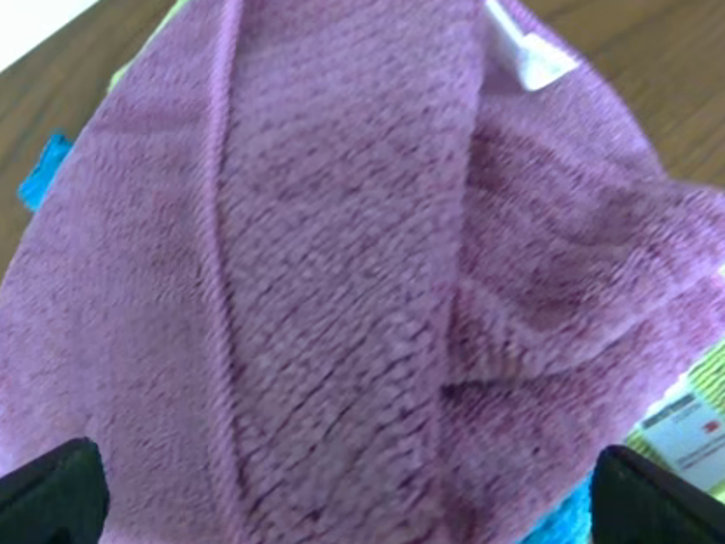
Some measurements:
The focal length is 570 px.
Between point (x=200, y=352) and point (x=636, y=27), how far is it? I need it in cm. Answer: Roughly 18.2 centimeters
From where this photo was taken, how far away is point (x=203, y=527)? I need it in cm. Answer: Roughly 11.2 centimeters
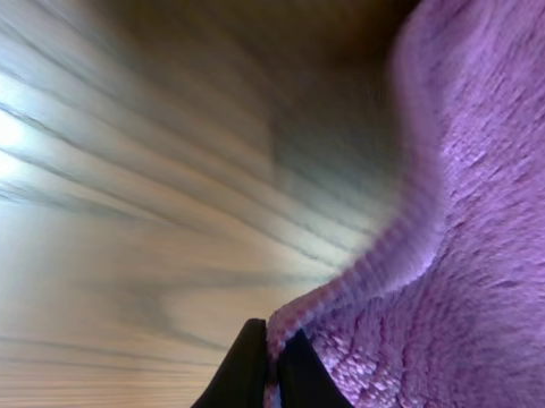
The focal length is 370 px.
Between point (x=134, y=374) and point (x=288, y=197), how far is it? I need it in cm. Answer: Roughly 12.4 centimeters
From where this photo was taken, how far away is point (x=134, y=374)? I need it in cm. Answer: Roughly 17.8 centimeters
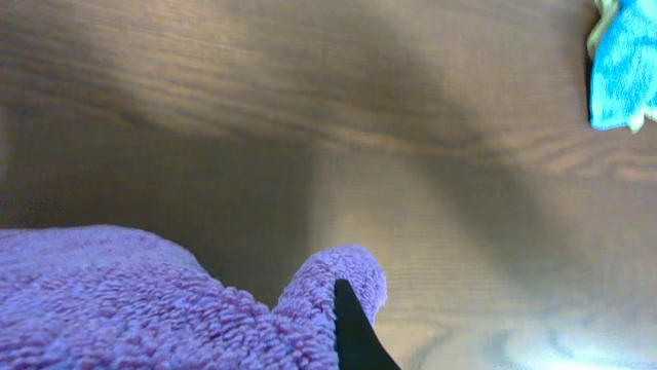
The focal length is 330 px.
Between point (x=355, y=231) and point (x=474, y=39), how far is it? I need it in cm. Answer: Roughly 28.2 centimeters
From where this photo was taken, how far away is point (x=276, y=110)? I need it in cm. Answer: Roughly 32.6 centimeters
